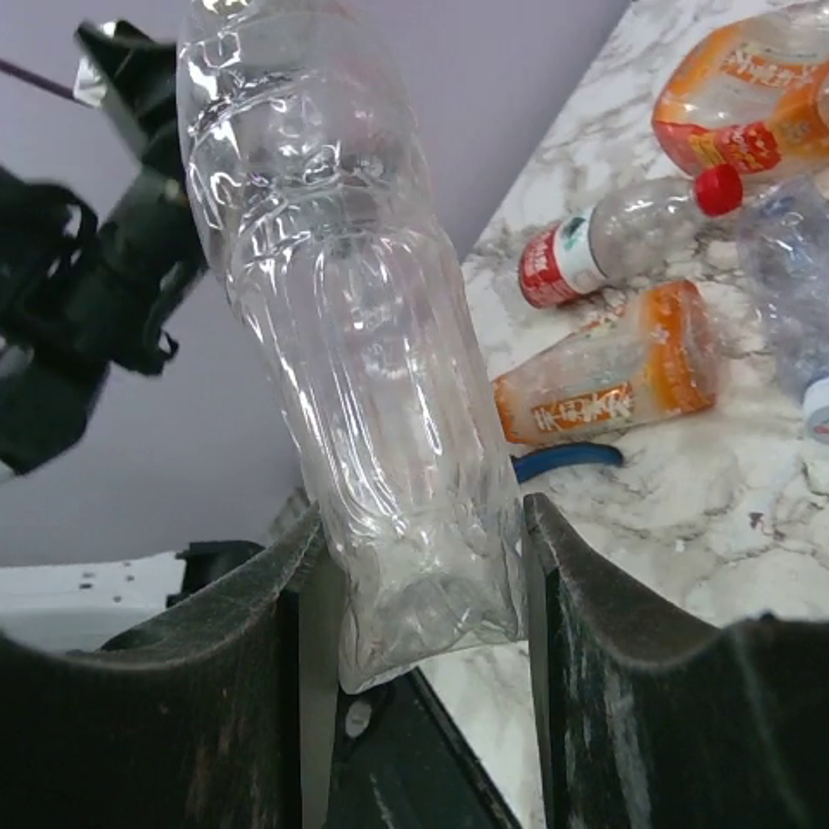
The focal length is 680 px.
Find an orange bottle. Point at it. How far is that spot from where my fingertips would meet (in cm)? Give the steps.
Where the fingertips would meet: pixel (445, 508), depth ≈ 14.9 cm
Orange bottle: pixel (641, 367), depth ≈ 42.3 cm
Ahead = object depth - fingertip depth = 42.3 - 14.9 = 27.4 cm
Right of the fingertips ≈ 11.2 cm
Down from the fingertips ≈ -5.2 cm
Distance = sqrt(ahead^2 + right^2 + down^2) = sqrt(27.4^2 + 11.2^2 + (-5.2)^2) = 30.1 cm
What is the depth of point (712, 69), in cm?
47.1
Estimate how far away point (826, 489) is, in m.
0.331
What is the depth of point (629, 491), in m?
0.428
